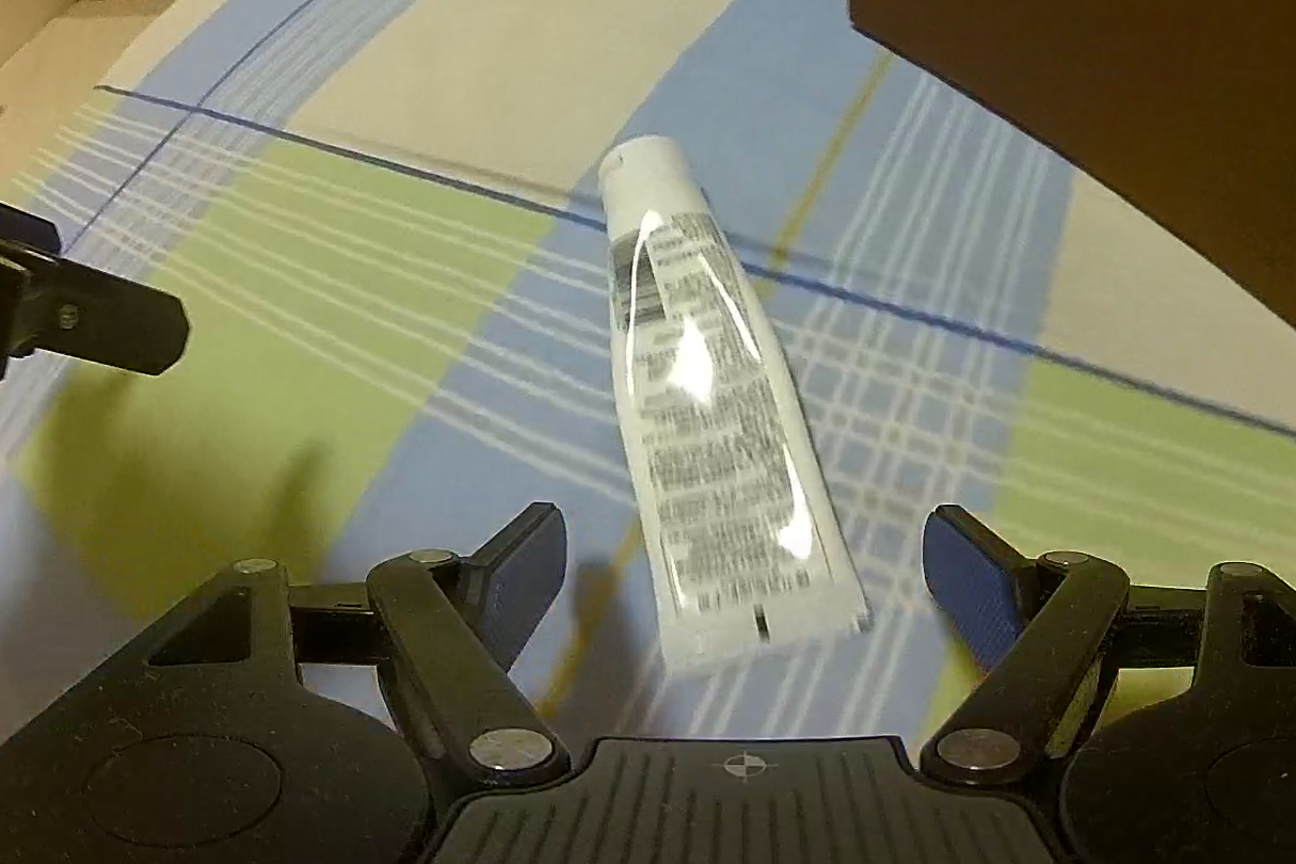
To protect a centred gripper from the brown box at <1276, 11>, on which side should a bumper pad go, right or left? right
Within the frame, could more equal-width items be lined up side by side to the right of the brown box at <1276, 11> than to its left? no
